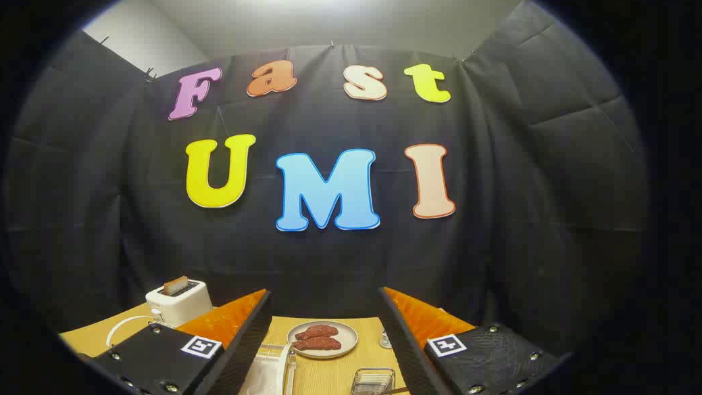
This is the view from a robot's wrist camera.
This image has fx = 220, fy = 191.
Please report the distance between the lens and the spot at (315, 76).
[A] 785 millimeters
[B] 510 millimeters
A

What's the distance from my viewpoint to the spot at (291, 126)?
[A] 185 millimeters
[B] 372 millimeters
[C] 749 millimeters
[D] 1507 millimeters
C

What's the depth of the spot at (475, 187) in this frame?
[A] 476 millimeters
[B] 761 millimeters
B

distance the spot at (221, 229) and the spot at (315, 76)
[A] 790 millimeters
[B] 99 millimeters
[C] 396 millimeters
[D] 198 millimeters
A

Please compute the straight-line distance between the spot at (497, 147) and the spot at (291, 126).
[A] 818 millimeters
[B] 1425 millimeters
A

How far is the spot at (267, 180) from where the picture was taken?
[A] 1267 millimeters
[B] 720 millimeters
B

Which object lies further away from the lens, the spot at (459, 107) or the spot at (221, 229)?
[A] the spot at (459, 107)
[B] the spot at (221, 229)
A

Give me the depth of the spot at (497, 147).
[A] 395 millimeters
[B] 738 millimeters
B

